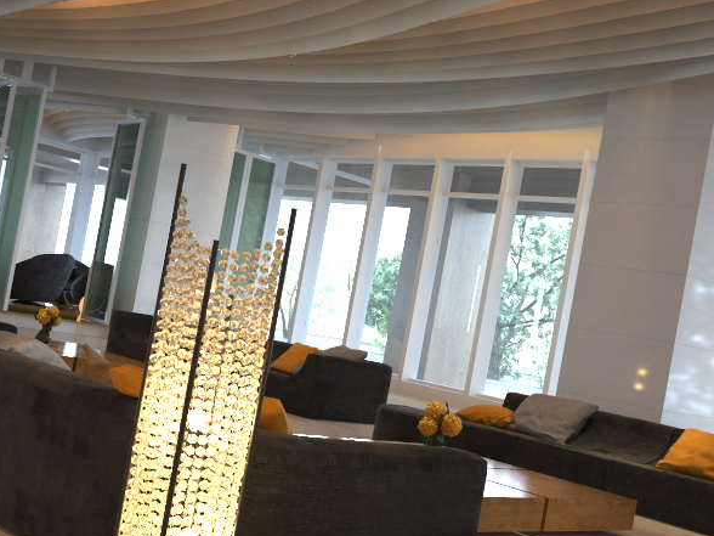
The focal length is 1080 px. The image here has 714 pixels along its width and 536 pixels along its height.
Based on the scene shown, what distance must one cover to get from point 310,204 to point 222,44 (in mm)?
6498

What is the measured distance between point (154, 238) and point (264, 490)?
1440 centimetres

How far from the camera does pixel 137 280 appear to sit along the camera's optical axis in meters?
16.8

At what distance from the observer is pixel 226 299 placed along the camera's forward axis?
2.19 m

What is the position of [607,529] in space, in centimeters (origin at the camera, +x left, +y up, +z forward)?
(-135, -141, 565)

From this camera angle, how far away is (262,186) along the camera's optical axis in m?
18.7

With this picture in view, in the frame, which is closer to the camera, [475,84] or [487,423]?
[487,423]

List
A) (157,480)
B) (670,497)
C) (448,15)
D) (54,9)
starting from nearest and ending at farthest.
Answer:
(157,480)
(670,497)
(448,15)
(54,9)

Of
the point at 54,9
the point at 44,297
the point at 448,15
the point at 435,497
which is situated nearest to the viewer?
the point at 435,497

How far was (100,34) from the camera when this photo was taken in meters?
13.3

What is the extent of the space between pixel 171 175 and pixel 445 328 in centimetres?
493

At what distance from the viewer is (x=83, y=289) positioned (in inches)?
816

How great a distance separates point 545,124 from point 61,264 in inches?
416

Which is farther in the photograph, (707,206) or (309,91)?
(309,91)

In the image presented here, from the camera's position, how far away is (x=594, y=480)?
7092mm

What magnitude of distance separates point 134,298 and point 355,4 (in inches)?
318

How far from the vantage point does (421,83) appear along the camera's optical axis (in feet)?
41.4

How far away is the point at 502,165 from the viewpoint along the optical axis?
1515 cm

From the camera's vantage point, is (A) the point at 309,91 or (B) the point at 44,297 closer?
(A) the point at 309,91

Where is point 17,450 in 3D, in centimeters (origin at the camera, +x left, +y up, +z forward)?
(115, -63, 380)

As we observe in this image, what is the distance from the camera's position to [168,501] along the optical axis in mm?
2136

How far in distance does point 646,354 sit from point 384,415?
2.88m

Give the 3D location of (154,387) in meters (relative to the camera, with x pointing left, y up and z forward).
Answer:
(0.42, -0.25, 2.29)
